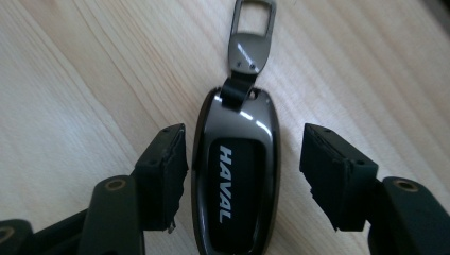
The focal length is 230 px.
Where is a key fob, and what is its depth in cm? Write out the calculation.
Pixel: (237, 175)
Opposite edges: (197, 126), (278, 126)
Span in pixels = 278 - 197 = 81 px
True span ≈ 3.6 cm
Depth = focal length × true span / span in pixels = 230 × 3.6 / 81 = 10.2 cm
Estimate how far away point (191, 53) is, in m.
0.123
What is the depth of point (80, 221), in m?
0.062
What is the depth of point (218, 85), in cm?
12.2
